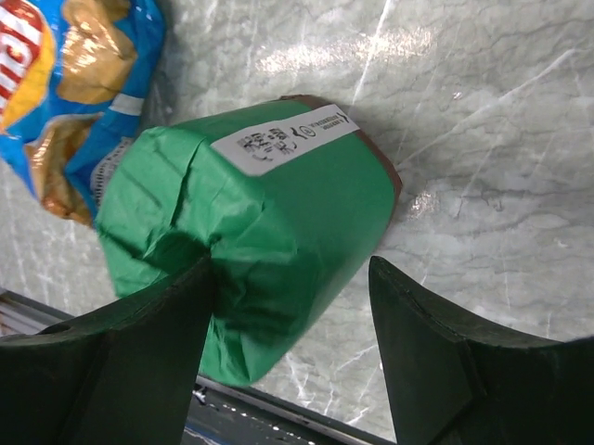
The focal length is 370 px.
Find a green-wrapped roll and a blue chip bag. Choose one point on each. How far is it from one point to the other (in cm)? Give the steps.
Green-wrapped roll: pixel (277, 185), depth ≈ 12.5 cm
Blue chip bag: pixel (79, 57), depth ≈ 23.1 cm
Gap across the image ≈ 16.3 cm
Depth gap = 23.1 - 12.5 = 10.6 cm
Distance = √(gap across the image² + depth gap²) = √(16.3² + 10.6²) = 19.4 cm
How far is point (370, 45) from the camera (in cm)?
18.8
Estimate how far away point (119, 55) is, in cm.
22.5
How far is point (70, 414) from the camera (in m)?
0.06
